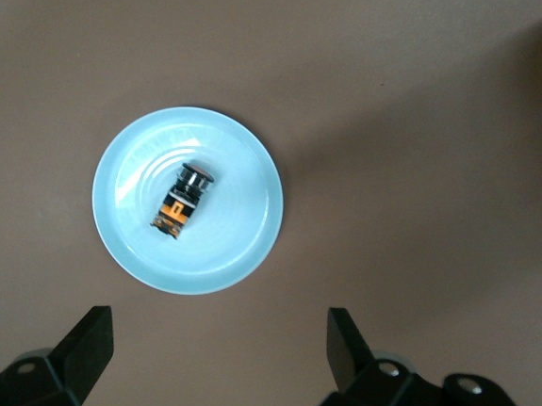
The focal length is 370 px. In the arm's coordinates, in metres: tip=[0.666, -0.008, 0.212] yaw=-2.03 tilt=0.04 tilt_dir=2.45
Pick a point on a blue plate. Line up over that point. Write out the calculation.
Blue plate: at (231, 233)
Where the gripper would land: (235, 224)
Gap right in the image ≈ -0.005 m
Gap up in the image ≈ -0.009 m
Image right, in the arm's axes = (cos(yaw), sin(yaw)) = (cos(-2.03), sin(-2.03)) = (-0.443, -0.896)
Image up, in the arm's axes = (-sin(yaw), cos(yaw)) = (0.896, -0.443)
Move = gap right × image right + gap up × image up = -0.005 × (-0.443, -0.896) + (-0.009) × (0.896, -0.443) = (-0.006, 0.008) m
Target = tip + move = (0.666, -0.008) + (-0.006, 0.008) = (0.660, 0.000) m
Length of the move = √((-0.006)² + 0.008²) = 0.010 m
Already lined up (within 0.02 m)? 0.010 < 0.02, so yes
